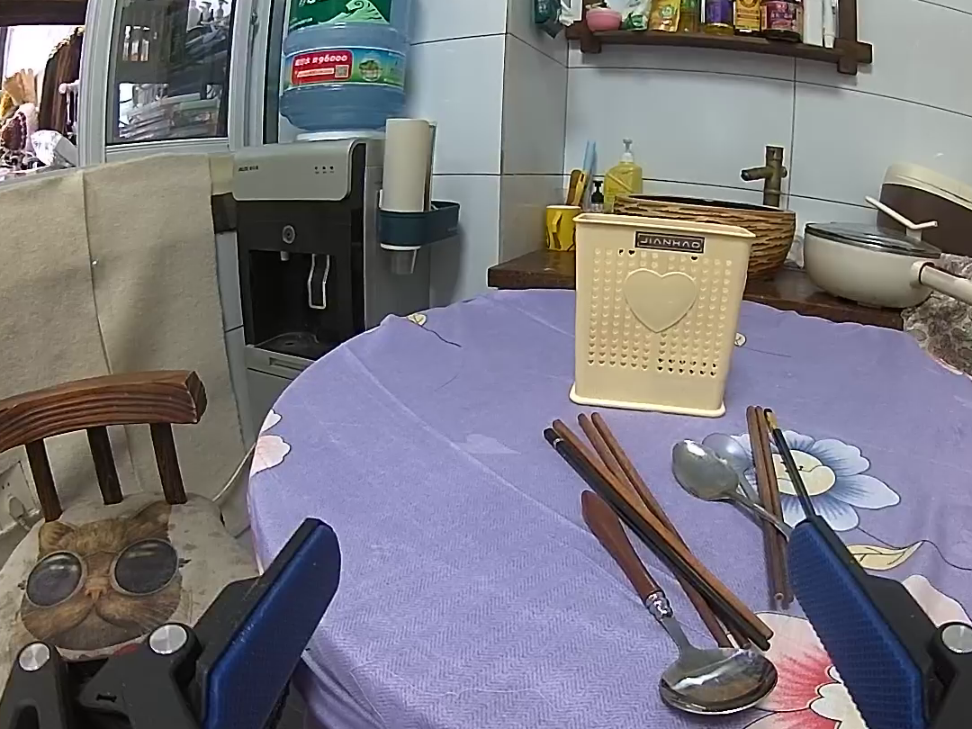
1. which direction in depth does the cream perforated utensil holder at <658, 285> travel to get to the purple flowered cloth at <482, 660>: farther from the camera or closer to it?
Closer
2. Going by the photo, to move the cream perforated utensil holder at <658, 285> to where the purple flowered cloth at <482, 660> is, would you go right or left?
Left
3. Is the cream perforated utensil holder at <658, 285> too wide to fit between gripper fingers opened all the way to 0.3m?
No
4. vertically in the picture, does the cream perforated utensil holder at <658, 285> go down or up to reach the purple flowered cloth at <482, 660>?
Down
